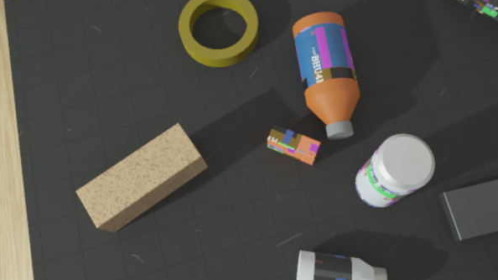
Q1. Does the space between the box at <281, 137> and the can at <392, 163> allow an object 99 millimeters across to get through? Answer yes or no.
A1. no

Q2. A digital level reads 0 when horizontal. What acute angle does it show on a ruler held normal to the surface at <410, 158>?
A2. about 90°

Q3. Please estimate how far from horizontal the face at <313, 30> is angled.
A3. about 22°

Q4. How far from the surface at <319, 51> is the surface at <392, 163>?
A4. about 174 millimeters

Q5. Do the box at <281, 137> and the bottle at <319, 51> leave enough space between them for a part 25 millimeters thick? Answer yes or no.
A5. no

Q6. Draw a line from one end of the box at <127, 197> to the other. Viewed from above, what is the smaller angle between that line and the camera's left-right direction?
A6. about 35°

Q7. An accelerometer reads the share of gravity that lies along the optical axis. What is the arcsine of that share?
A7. about 75°

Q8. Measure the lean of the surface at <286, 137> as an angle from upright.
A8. about 90°

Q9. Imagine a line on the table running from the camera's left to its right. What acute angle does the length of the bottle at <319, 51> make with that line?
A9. about 82°

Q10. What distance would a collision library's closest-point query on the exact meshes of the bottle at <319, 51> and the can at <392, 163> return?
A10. about 35 millimeters

